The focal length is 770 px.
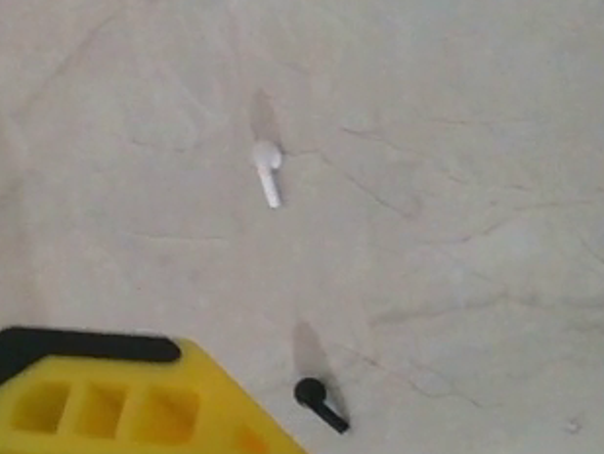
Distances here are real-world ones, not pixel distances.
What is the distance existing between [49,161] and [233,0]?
186mm

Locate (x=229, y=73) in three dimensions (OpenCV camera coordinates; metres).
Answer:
(-0.039, -0.079, 0.407)

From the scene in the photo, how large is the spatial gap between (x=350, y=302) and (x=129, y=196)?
17.0 cm

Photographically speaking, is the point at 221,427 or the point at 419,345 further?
the point at 419,345

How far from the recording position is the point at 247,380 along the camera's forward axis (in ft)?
1.309

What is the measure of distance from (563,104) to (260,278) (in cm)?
16.4

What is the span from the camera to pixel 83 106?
489 millimetres

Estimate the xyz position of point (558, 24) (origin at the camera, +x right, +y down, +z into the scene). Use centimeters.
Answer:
(9.3, -7.4, 30.4)

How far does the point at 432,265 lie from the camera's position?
333mm

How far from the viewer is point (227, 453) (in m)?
0.119

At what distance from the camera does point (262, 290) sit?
392mm

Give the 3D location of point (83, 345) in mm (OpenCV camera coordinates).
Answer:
(-40, 22, 135)

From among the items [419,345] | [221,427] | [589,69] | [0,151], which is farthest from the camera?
[0,151]

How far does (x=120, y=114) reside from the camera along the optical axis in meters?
0.464

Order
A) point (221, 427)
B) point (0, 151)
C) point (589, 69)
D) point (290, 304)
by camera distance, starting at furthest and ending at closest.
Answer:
point (0, 151), point (290, 304), point (589, 69), point (221, 427)

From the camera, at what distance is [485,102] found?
321 millimetres

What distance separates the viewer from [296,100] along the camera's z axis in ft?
1.245

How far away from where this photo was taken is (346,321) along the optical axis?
1.180 ft

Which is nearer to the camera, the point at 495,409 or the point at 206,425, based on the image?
the point at 206,425

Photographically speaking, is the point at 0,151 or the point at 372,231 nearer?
the point at 372,231

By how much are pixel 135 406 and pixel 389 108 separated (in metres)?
0.246

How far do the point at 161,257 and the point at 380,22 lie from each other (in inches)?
7.08

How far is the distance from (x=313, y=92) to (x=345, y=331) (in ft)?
0.372
